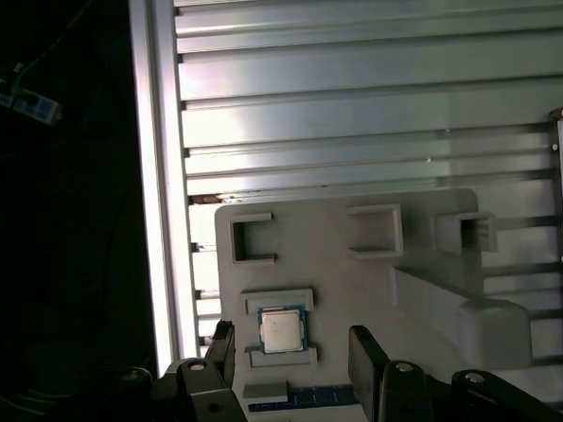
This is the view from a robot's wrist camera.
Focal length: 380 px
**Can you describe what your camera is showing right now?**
I'm looking down at a grey fixture with several raised holders, resting on a ridged, shiny surface. A square chip sits in one of the holders, and my two dark gripper fingers reach in from the bottom. The area on the left is very dark.

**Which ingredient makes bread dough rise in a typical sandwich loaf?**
Yeast

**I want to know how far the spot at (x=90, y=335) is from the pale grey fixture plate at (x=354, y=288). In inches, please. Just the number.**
43.6

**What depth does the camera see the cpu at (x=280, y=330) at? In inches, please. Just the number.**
11.6

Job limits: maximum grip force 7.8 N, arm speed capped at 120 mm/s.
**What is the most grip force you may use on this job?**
7.8 N

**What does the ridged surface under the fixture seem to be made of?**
Metal, probably aluminium

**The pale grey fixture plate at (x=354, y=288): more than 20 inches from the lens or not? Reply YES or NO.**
NO

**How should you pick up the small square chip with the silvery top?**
Grip it gently by its edges and avoid touching the contacts underneath.

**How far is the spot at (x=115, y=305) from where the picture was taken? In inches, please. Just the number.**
45.0

